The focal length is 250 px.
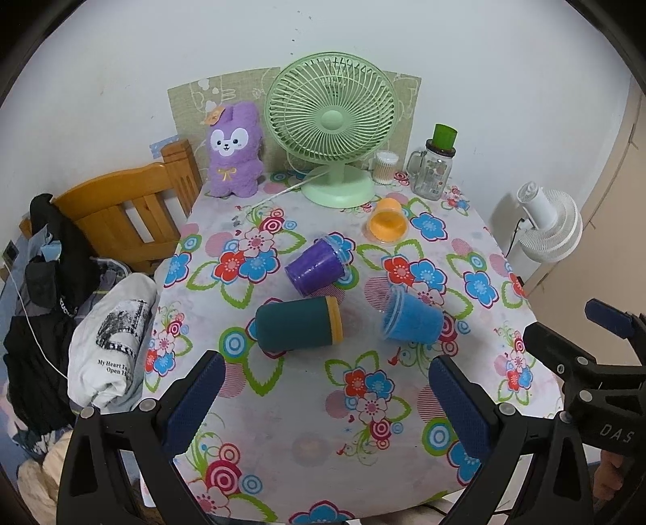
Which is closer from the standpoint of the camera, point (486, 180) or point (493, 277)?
point (493, 277)

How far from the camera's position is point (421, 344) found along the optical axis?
1.128 ft

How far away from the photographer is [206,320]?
0.359 m

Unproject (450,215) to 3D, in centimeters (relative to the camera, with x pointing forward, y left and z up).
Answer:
(52.5, -29.9, 15.6)

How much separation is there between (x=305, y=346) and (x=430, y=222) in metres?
0.387

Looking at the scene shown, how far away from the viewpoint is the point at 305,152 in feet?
1.317

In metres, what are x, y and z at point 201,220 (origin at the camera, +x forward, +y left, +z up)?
(0.496, 0.276, 0.136)

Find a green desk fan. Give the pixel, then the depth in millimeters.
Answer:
(333, 129), 339 millimeters

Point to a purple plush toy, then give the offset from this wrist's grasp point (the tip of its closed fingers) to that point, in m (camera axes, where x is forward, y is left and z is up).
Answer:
[234,150], offset (0.326, 0.195, 0.318)

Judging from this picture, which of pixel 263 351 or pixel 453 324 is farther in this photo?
pixel 453 324

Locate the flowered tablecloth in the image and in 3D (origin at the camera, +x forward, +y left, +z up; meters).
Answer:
(307, 412), at (0.288, 0.023, -0.169)

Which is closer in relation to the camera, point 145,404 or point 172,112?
point 145,404

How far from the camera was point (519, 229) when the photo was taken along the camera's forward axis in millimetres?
647

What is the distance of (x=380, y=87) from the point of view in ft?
0.938

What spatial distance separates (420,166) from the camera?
1.673 ft

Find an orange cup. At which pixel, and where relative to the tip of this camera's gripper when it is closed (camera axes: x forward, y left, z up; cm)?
(388,222), offset (34.5, -12.6, 15.2)

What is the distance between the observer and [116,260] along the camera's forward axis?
69.5 cm

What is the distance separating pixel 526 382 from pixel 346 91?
1.799 feet

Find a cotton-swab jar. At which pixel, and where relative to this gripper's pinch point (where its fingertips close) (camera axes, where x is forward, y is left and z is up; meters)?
(384, 166), offset (0.414, -0.145, 0.311)

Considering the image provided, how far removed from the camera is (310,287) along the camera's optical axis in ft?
1.183

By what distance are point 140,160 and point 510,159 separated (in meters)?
1.146

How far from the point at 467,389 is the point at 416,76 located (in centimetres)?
64.8

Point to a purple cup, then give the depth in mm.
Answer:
(317,265), 354 mm
